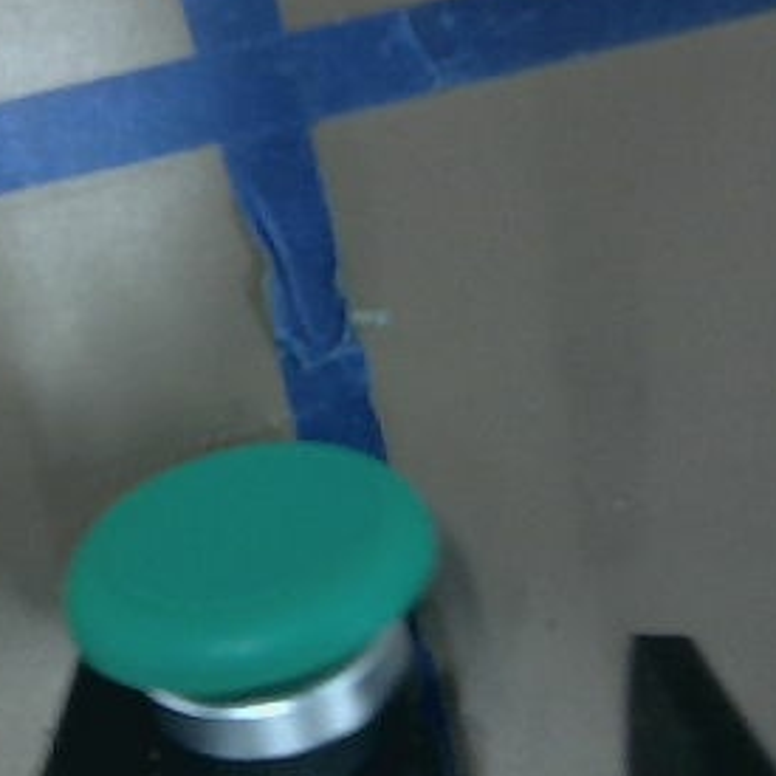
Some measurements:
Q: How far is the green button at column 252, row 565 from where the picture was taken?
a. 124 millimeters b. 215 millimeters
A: a
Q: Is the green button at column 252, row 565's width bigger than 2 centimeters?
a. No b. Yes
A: b
